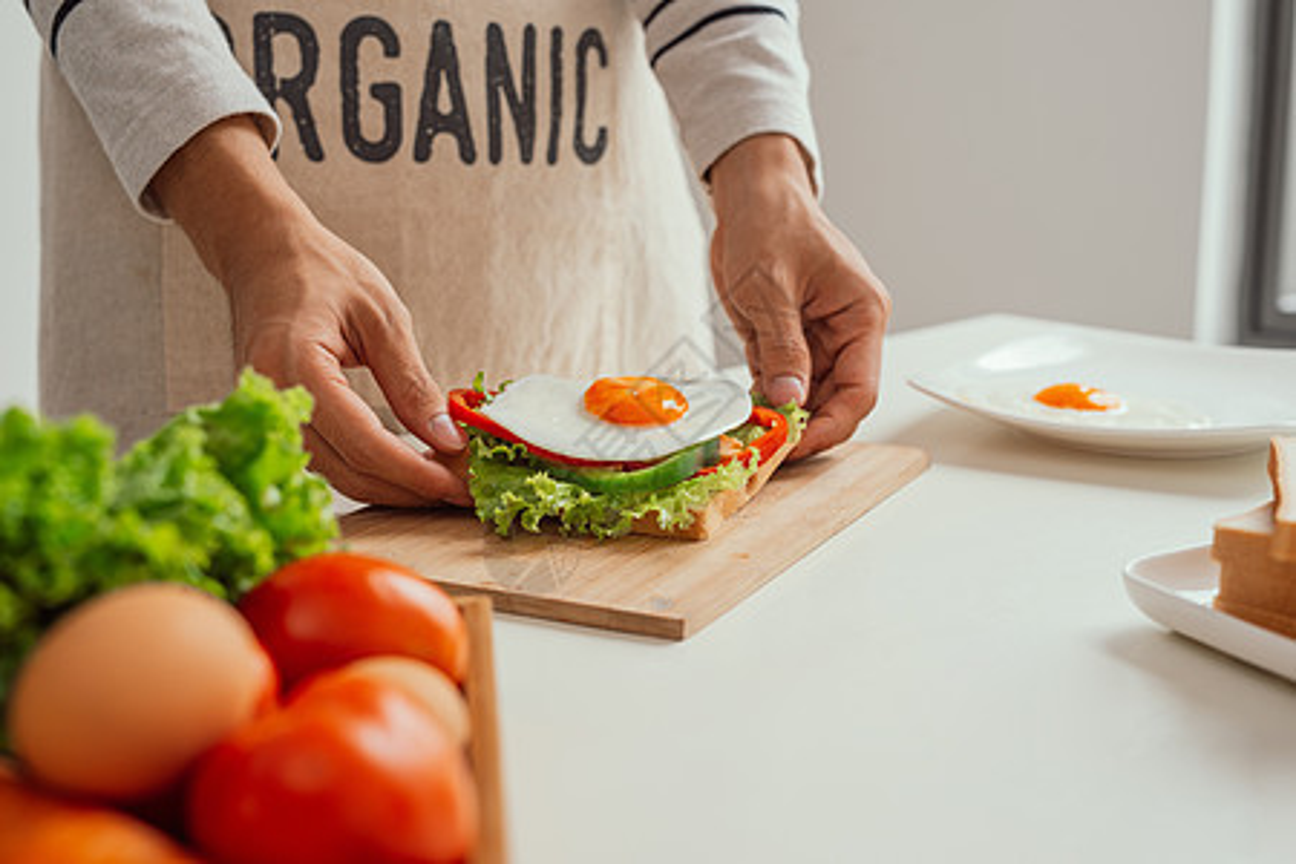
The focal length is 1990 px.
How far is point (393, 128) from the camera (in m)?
0.97
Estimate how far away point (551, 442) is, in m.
0.80
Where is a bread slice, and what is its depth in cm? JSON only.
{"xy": [718, 505], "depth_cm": 78.8}
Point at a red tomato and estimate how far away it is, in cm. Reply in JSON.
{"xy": [352, 617], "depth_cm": 51.9}
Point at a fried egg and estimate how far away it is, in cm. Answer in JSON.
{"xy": [617, 413], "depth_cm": 81.7}
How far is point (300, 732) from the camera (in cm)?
47.0
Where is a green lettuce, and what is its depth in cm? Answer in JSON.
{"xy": [583, 508], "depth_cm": 77.8}
